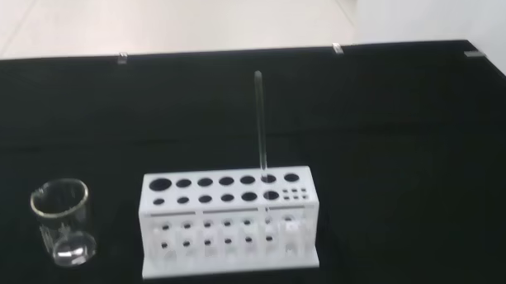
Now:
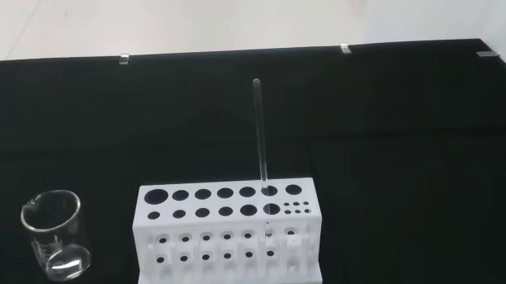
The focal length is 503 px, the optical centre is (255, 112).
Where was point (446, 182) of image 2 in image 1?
[435, 172]
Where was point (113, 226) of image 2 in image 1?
[117, 215]
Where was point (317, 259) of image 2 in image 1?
[314, 243]
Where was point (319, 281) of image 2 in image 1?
[316, 264]
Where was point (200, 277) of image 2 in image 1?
[203, 261]
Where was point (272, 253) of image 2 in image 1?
[271, 238]
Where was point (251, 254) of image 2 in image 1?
[250, 239]
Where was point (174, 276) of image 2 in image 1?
[178, 261]
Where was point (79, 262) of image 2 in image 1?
[85, 248]
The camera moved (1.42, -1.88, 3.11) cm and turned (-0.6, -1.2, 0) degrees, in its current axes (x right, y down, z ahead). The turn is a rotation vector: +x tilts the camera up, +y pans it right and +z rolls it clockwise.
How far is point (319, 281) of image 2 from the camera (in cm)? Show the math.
Match in image 1: (316, 264)
Lens distortion: small
With the camera's turn undone = (316, 264) rotated by (0.6, 1.2, 0) degrees = (327, 259)
Parallax in y = 259 - 281 = -22 px
Pixels from centre = 259 - 112 = 147 px
Depth = (focal length · move down - pixels from centre · move ahead) / parallax = (503 · (-1.88) - 147 · 3.11) / (-22) = (-945.64 - 457.17) / (-22) = -1402.81 / (-22) = 63.8 cm
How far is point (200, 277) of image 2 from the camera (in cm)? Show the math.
Match in image 1: (203, 261)
Lens distortion: small
With the camera's turn undone = (203, 261) rotated by (0.6, 1.2, 0) degrees = (214, 255)
Parallax in y = 255 - 277 = -22 px
Pixels from centre = 255 - 112 = 143 px
Depth = (focal length · move down - pixels from centre · move ahead) / parallax = (503 · (-1.88) - 143 · 3.11) / (-22) = (-945.64 - 444.73) / (-22) = -1390.37 / (-22) = 63.2 cm
